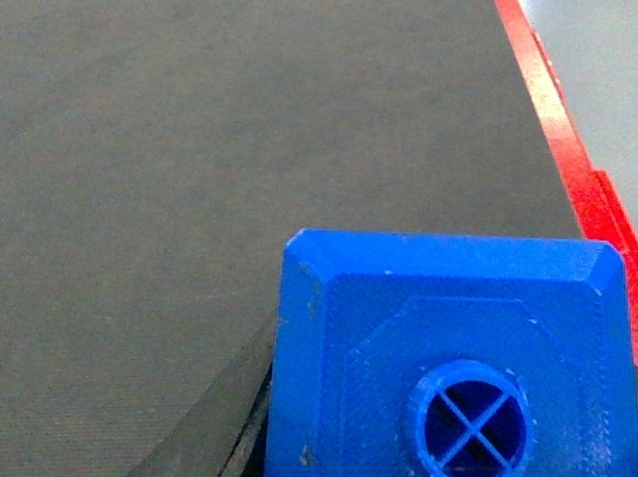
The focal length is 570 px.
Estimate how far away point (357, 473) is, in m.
0.064
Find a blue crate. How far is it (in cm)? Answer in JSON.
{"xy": [452, 372], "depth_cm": 6.4}
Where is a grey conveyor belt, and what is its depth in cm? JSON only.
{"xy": [168, 87], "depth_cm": 64.1}
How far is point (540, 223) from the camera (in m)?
0.437
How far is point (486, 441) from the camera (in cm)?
6.4
